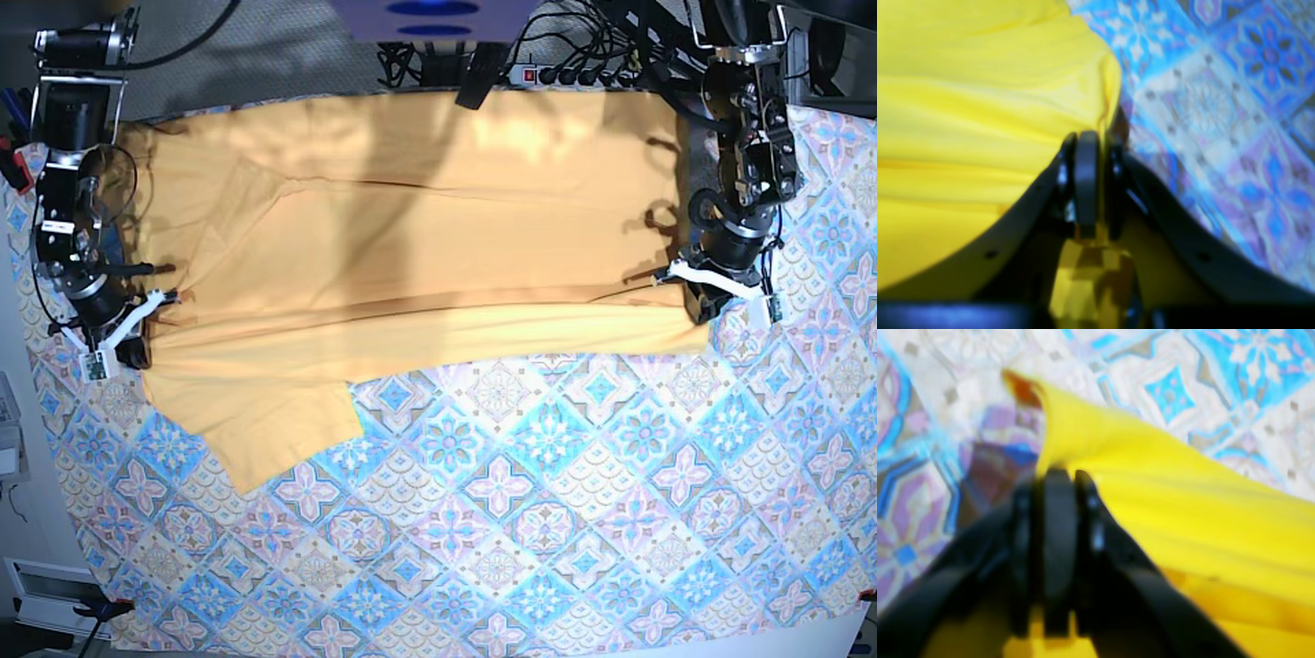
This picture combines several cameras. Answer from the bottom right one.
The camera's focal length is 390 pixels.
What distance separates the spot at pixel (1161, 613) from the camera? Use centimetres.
7.1
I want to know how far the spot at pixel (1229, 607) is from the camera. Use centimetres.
19.5
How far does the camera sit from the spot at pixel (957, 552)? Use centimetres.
8.6
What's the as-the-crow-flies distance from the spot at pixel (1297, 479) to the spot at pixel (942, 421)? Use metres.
0.226
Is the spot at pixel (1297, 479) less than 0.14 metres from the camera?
no
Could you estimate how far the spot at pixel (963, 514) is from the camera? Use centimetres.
18.3
